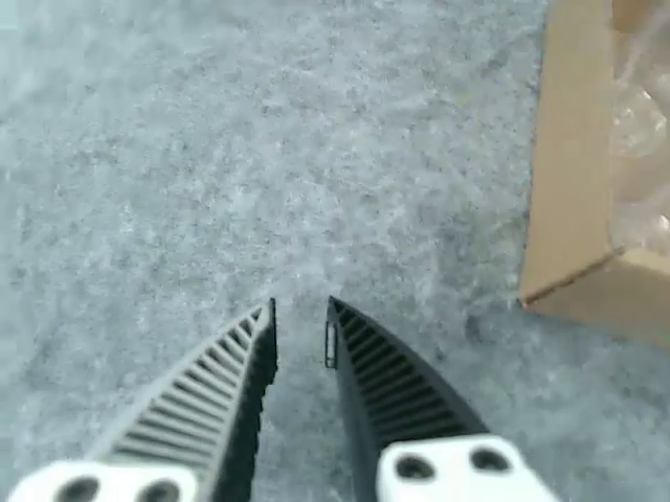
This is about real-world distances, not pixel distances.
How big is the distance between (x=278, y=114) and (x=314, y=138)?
0.056 feet

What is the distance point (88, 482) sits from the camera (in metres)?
0.07

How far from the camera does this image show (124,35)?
188 millimetres

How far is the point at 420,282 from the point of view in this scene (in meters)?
0.16

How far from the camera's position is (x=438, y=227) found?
170 mm

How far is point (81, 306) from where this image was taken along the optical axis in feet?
0.51

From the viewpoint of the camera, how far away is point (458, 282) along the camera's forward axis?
16.4 cm

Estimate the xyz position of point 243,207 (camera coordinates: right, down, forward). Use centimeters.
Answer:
(-3.2, -1.7, 16.9)

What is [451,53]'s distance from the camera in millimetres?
199

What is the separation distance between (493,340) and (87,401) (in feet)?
0.43

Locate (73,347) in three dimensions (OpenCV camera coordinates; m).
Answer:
(-0.082, 0.030, 0.151)

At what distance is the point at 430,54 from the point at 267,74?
0.07 metres

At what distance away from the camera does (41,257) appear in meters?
0.16

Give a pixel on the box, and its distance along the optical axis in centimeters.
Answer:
(571, 188), 14.9 centimeters

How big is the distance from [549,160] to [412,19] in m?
0.09

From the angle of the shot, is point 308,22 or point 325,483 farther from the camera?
point 308,22

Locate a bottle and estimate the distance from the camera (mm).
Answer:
(644,126), 180 mm
